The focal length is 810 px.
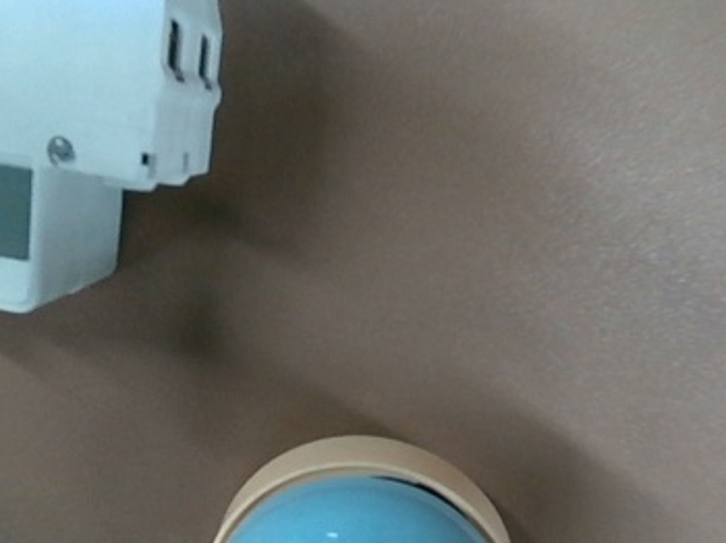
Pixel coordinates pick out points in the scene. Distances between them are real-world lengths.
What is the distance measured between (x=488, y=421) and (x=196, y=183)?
74mm

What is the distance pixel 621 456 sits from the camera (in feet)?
0.52

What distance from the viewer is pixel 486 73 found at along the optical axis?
0.15 metres

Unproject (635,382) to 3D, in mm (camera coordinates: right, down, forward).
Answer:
(53, 22, 155)

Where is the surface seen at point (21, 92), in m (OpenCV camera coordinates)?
(-0.050, -0.026, 0.120)

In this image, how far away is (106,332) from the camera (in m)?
0.16

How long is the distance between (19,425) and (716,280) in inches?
5.60

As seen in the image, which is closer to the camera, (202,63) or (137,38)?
(137,38)

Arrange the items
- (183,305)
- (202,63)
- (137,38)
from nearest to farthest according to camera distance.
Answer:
(137,38), (202,63), (183,305)

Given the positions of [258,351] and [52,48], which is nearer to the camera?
[52,48]

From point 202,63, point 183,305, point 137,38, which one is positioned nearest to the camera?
point 137,38

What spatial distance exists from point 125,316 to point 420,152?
0.07m

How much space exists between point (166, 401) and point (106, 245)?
0.03 m

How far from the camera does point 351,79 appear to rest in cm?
15.0

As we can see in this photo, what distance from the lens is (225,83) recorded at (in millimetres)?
152

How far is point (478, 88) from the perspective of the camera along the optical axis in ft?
0.49

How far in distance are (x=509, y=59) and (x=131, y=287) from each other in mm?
84

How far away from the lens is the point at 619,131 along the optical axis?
0.15m

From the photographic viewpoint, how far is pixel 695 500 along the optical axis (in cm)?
15.8

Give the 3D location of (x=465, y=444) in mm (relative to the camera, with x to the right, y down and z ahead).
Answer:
(21, 35, 160)

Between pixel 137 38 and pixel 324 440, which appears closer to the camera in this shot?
pixel 137 38

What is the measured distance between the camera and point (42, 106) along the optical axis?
0.395 feet

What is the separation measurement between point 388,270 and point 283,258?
21 mm
